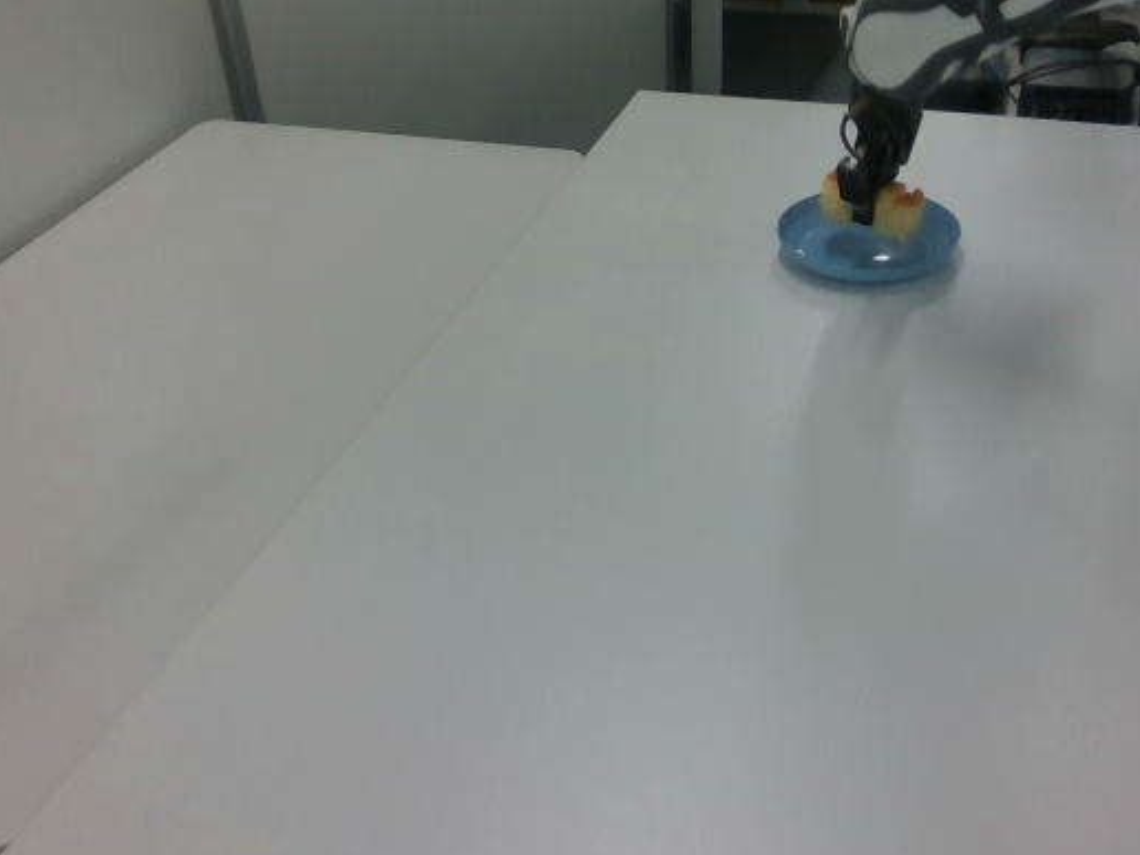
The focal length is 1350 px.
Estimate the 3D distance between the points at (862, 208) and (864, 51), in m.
0.28
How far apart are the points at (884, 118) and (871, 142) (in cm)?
3.2
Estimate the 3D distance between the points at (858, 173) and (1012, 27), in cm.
30.7
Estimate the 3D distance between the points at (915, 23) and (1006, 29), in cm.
8.3
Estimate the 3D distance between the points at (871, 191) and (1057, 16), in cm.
38.3
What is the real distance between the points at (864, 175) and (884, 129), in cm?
5.0
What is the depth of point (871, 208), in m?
1.45
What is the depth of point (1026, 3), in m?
1.06
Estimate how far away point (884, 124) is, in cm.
135.9
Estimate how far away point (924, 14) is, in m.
1.13
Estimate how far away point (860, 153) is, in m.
1.39
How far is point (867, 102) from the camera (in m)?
1.35
